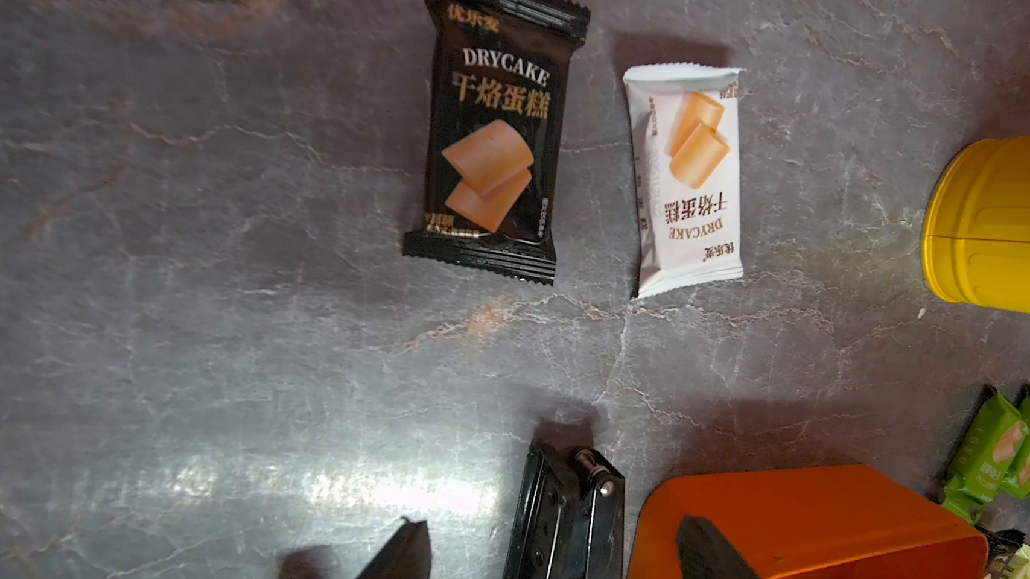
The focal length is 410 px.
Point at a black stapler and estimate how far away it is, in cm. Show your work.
Pixel: (563, 576)
Endpoints: (506, 557), (622, 571)
Apparent span = √((622 - 506)² + (571 - 557)²) = 117 px
Actual span ≈ 5.0 cm
Distance from the camera = focal length × actual span / apparent span = 410 × 5.0 / 117 = 17.5 cm
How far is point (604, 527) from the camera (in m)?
0.163
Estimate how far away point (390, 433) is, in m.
0.153
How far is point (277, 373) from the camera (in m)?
0.135
